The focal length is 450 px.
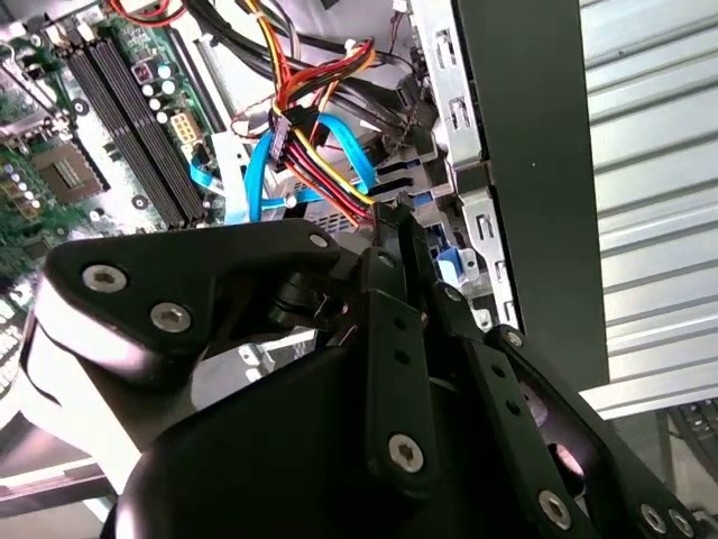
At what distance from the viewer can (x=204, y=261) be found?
0.285ft

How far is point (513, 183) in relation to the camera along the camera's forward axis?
0.544 feet

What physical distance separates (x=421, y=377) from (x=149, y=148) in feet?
0.97

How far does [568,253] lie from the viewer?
181 millimetres

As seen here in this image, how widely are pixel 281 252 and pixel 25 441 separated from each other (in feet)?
1.12

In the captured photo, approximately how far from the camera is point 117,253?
77 mm

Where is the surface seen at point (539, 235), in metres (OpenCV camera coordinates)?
(0.072, -0.013, 0.177)

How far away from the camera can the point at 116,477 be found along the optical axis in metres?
0.07

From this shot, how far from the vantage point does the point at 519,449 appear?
0.248 ft

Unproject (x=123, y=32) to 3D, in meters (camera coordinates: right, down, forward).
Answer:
(-0.148, -0.149, 0.277)

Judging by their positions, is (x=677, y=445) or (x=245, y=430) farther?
(x=677, y=445)

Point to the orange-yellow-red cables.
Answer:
[307, 146]

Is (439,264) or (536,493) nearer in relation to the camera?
(536,493)

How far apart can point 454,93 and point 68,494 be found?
12.32 inches

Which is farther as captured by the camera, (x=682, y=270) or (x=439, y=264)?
(x=682, y=270)

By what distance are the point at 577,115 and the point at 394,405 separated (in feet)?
0.42

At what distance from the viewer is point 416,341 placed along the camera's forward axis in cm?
9.1

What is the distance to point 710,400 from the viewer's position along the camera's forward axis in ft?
1.86
